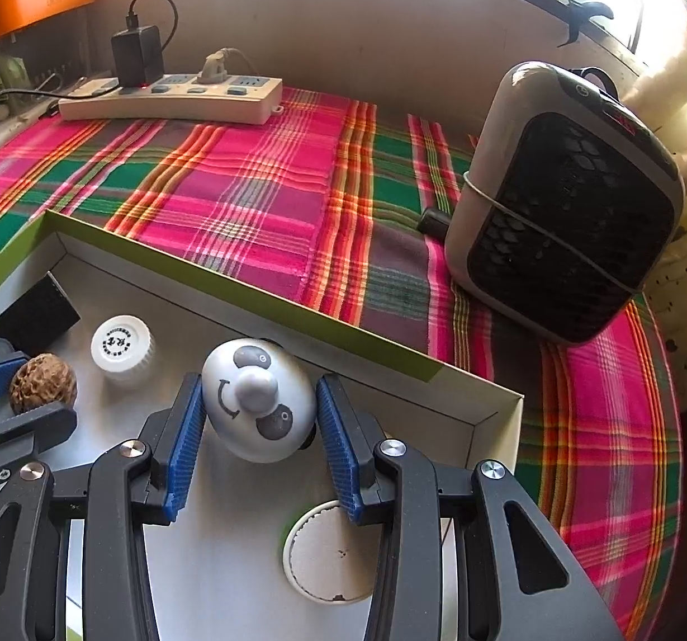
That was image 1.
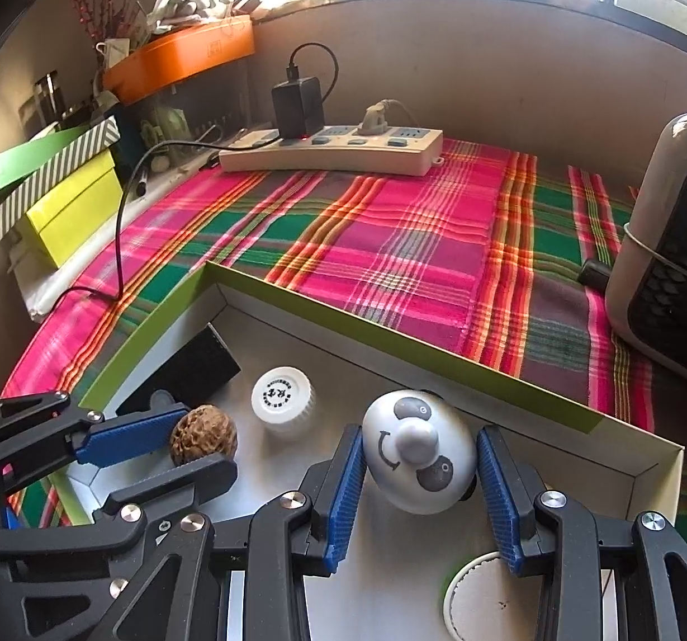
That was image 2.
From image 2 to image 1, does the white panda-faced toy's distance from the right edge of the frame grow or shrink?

Grow

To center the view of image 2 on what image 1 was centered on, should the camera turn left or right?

Right

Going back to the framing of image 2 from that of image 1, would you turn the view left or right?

Left

